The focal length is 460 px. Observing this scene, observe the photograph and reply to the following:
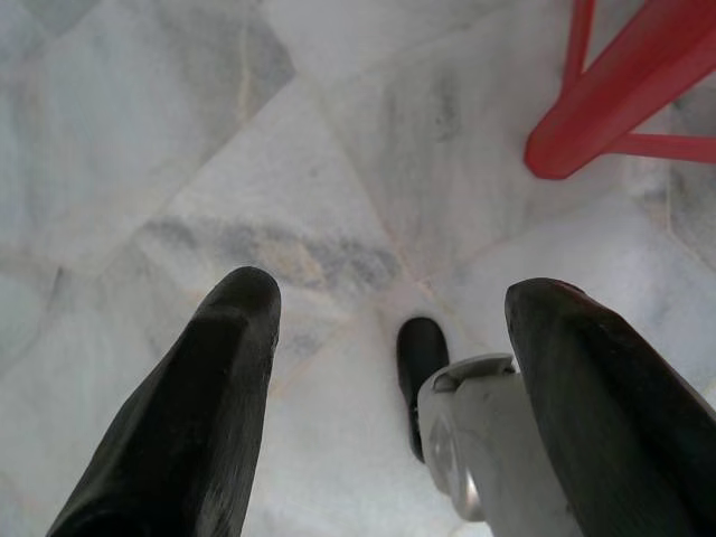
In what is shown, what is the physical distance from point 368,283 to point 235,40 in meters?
0.422

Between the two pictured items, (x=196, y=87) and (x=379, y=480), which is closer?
(x=379, y=480)

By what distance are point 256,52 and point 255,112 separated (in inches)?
3.72

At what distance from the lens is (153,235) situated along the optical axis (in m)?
0.678

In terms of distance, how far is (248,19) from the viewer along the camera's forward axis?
68.7 centimetres

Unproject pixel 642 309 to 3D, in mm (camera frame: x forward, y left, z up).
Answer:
(610, -381, -54)

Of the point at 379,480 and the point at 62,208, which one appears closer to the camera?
the point at 379,480

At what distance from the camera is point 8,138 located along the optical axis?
71.4 cm

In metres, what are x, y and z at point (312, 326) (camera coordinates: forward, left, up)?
(0.644, 0.069, -0.081)

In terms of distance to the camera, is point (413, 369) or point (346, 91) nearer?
point (413, 369)

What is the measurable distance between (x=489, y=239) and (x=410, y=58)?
28.9 cm

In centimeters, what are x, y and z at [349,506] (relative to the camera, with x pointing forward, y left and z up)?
(62.3, 1.6, -32.6)

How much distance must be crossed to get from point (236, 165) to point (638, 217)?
57.3cm

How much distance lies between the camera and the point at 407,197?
644mm

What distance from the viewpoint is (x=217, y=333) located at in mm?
71

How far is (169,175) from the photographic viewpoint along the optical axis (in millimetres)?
682

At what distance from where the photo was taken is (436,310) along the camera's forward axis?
0.629 m

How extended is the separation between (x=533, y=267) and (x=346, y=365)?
291 millimetres

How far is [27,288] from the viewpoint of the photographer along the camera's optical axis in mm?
691

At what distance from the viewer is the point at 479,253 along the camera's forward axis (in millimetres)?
629

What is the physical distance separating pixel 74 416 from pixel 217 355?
0.755 meters
